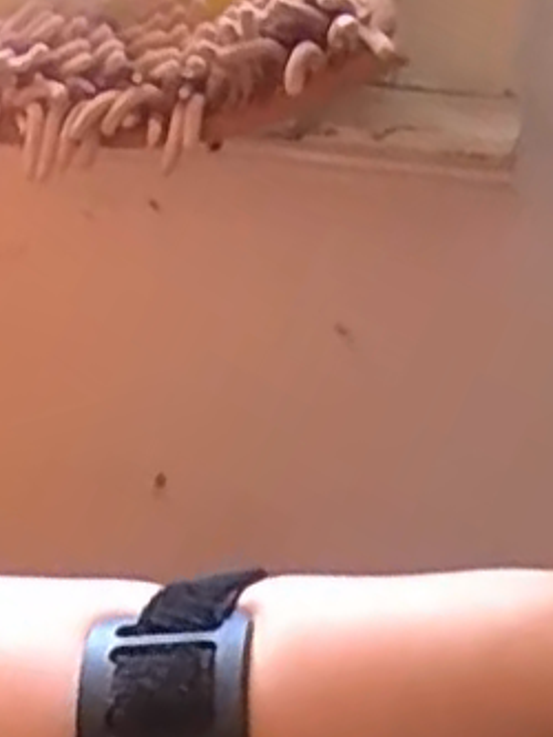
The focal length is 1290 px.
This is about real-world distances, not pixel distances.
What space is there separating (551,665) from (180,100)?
0.23 m

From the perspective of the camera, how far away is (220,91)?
412mm

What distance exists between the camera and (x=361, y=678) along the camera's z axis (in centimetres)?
27.3

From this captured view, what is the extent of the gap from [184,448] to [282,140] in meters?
0.19

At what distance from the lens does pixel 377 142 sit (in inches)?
16.96

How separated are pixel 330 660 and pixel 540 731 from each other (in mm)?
43

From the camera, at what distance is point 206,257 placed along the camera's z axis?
0.53m

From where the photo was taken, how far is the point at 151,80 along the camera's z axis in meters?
0.42

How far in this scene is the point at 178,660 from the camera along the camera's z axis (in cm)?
27.6

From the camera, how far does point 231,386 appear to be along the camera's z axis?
0.56m

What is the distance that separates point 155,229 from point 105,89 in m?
0.12

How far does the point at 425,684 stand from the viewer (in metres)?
0.27

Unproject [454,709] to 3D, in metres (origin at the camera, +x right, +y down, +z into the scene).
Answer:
(0.035, 0.066, 0.265)

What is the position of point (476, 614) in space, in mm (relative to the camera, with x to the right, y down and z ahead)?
(40, 49, 270)

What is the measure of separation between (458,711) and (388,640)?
0.77 inches

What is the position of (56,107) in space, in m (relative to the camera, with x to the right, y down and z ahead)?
(-0.073, -0.087, 0.423)

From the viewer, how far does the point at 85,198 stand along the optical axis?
53.4cm

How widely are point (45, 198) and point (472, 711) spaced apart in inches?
13.33
